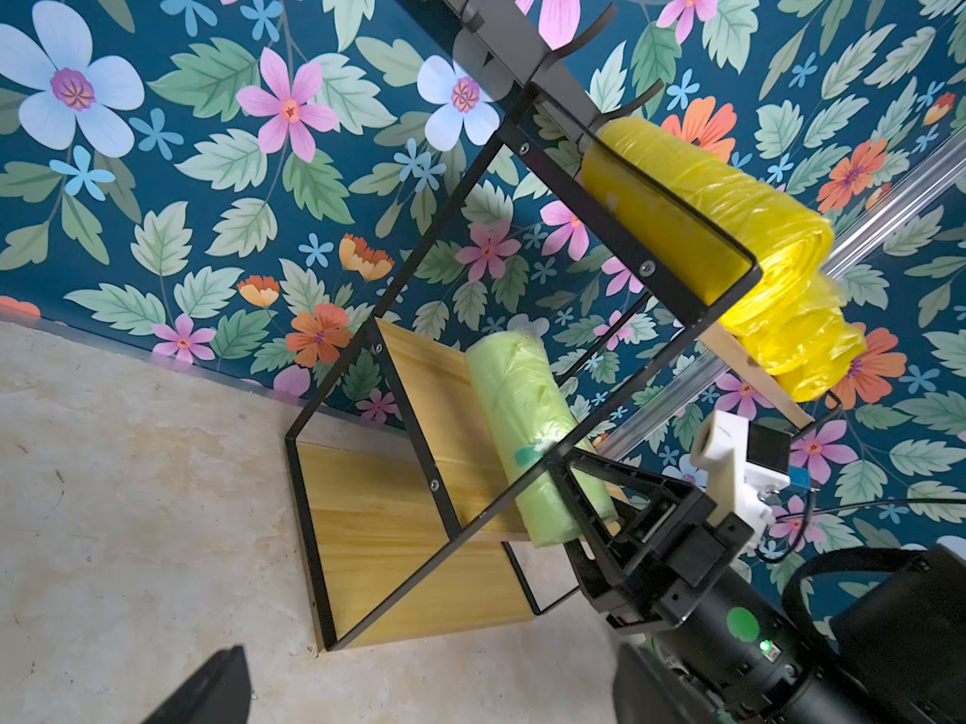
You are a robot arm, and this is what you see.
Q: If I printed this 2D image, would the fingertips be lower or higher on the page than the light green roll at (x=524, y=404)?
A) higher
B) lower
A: B)
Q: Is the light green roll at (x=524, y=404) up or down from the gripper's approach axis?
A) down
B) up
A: A)
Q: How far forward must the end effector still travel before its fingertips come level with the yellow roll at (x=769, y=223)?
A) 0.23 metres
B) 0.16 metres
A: B)
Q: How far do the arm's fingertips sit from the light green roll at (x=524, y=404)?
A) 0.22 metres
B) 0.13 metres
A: A)
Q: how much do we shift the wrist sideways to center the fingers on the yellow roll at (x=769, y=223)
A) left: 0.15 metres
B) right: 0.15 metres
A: B)
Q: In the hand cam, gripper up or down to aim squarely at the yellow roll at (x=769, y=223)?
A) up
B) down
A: A)
